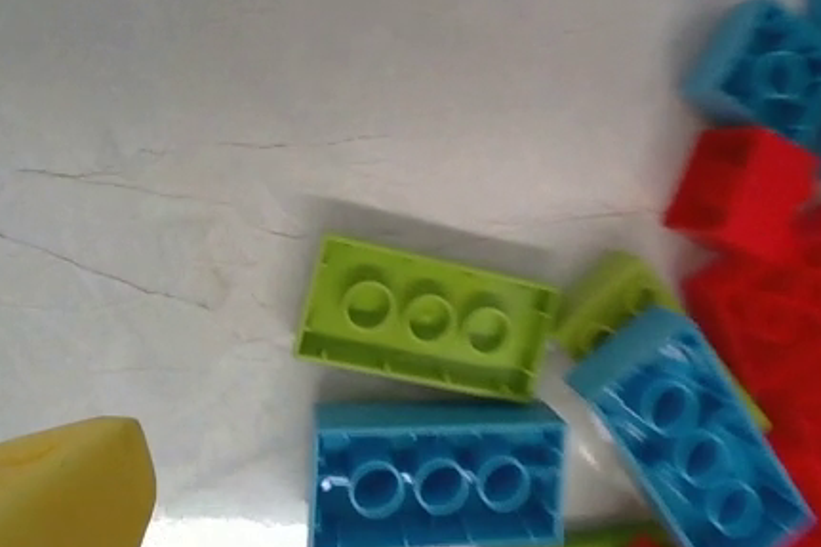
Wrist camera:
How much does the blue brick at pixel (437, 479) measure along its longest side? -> 63 mm
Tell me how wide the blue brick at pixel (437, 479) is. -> 34 mm
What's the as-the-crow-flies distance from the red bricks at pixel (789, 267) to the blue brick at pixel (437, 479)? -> 112 mm
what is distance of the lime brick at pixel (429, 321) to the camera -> 196 mm
